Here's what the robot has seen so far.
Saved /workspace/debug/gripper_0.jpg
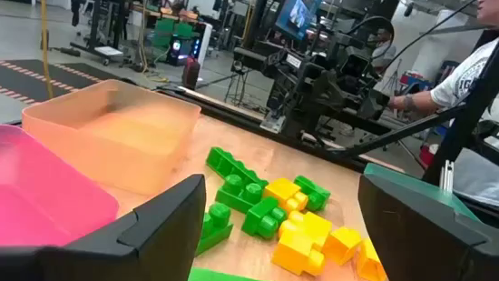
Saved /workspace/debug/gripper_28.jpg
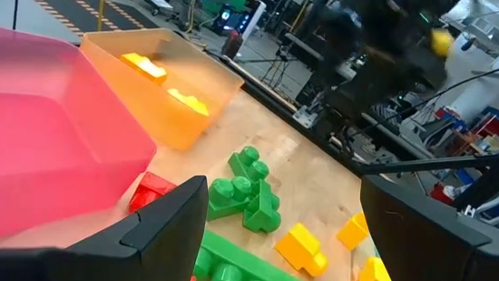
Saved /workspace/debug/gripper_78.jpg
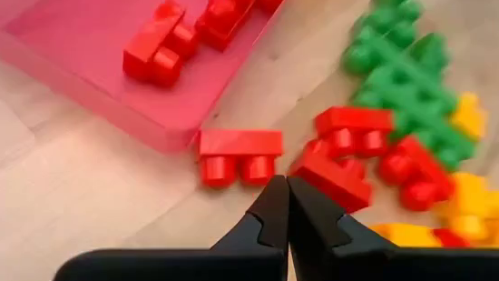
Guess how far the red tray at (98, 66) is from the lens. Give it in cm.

23.5 cm.

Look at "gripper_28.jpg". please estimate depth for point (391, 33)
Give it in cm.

33.0 cm.

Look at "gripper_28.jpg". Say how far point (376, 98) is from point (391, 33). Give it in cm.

7.9 cm.

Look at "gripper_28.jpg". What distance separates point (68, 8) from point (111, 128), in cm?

316.0 cm.

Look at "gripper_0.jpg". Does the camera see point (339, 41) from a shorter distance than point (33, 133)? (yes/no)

No.

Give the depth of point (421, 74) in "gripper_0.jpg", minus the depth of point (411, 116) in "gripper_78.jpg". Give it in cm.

436.9 cm.

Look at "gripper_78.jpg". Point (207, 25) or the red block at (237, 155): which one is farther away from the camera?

Point (207, 25).

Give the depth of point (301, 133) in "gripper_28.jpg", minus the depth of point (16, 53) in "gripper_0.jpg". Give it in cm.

-252.2 cm.

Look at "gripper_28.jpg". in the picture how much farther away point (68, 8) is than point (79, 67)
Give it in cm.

243.6 cm.

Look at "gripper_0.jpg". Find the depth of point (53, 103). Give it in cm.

40.6 cm.

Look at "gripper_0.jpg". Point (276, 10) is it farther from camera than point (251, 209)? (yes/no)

Yes.

